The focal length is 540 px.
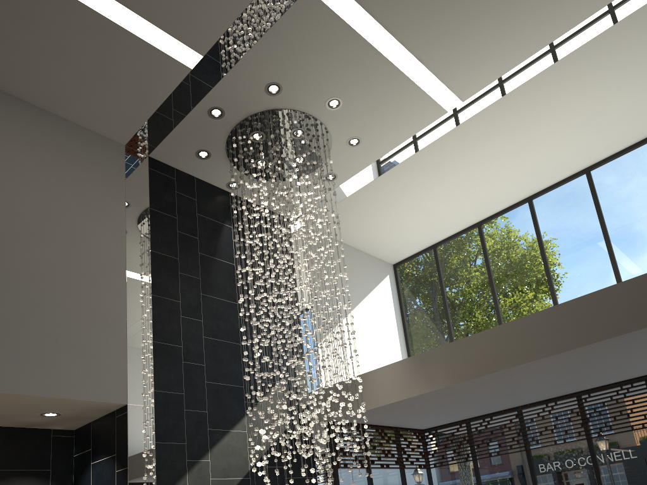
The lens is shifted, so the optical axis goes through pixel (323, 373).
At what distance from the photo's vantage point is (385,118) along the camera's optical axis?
645cm

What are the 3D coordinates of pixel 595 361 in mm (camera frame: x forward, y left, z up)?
(5968, -2980, 129)

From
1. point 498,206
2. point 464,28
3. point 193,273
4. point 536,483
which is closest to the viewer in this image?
point 464,28

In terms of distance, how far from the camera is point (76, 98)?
18.6ft

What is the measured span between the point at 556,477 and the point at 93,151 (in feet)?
23.5

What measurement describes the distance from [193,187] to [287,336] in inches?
103

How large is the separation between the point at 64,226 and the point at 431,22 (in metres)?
4.16

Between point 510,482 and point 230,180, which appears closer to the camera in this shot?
point 230,180

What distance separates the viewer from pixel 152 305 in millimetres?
6073

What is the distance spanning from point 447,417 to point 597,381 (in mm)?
2178

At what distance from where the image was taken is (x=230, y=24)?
5061 mm

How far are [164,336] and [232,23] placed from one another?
3161mm

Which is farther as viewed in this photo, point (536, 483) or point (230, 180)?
point (536, 483)

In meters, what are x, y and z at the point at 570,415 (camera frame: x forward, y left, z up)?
(7.59, -3.44, -0.58)

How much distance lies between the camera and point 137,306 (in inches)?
233

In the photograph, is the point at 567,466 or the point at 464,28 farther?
the point at 567,466

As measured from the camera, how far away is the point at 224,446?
6257 millimetres

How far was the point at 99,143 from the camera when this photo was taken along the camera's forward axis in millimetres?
6153

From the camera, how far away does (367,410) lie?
281 inches

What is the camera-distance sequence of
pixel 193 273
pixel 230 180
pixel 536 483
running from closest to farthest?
pixel 193 273, pixel 230 180, pixel 536 483

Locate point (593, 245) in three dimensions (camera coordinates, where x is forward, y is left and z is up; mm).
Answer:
(7664, -3800, 1801)

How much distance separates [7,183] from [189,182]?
2.27m

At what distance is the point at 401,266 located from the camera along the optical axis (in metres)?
10.00
